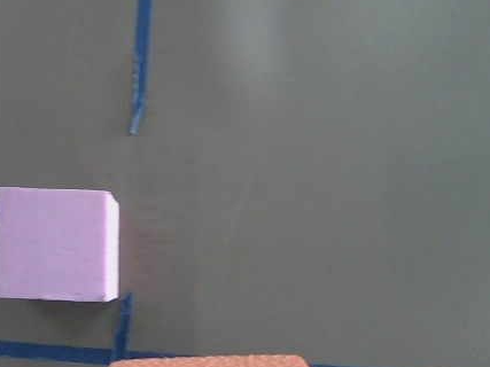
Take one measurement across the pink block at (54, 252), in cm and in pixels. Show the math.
Actual size: about 5.9 cm
Edge pixels: (52, 300), (57, 190)
Apparent size = sqrt((57 - 52)^2 + (300 - 190)^2) = 110 px
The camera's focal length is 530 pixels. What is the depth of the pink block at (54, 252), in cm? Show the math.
Distance = focal length * actual size / apparent size = 530 * 5.9 / 110 = 28.4 cm
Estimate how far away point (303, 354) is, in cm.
33.9
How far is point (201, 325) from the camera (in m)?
0.34
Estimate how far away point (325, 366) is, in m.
0.34
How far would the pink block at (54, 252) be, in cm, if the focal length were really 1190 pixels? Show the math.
Distance = focal length * actual size / apparent size = 1190 * 5.9 / 110 = 63.8 cm
